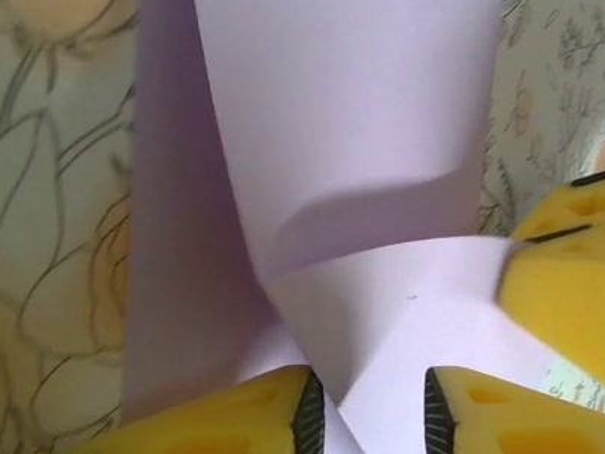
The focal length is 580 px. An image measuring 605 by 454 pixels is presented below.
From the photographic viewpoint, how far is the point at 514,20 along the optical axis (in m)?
0.148

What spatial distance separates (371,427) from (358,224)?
45 mm

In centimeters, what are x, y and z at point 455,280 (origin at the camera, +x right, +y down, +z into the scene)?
(3.3, 1.2, 12.5)

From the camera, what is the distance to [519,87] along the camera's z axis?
15.9 centimetres

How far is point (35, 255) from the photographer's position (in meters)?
0.071

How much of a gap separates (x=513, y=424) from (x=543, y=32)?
134 millimetres

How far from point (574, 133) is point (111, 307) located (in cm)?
18.2

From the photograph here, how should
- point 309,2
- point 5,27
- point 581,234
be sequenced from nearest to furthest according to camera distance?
point 5,27 → point 309,2 → point 581,234

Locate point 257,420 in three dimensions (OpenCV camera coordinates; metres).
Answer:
(-0.005, 0.024, 0.075)

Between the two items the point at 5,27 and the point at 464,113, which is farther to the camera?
the point at 464,113

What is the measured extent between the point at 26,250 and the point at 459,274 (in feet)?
0.282

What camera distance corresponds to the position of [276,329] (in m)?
0.104

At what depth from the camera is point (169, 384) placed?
9.0 centimetres

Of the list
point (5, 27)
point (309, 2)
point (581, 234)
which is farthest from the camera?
point (581, 234)

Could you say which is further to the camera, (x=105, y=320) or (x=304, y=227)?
(x=304, y=227)

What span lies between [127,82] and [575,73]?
6.76 inches

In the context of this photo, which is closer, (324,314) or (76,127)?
(76,127)

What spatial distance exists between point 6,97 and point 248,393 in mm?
48

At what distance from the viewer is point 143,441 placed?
2.87 inches

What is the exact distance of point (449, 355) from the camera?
0.439 feet

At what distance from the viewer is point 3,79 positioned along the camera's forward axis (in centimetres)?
6.3

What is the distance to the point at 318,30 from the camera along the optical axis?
93 millimetres

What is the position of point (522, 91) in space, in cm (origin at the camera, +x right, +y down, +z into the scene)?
(6.4, -3.9, 16.1)
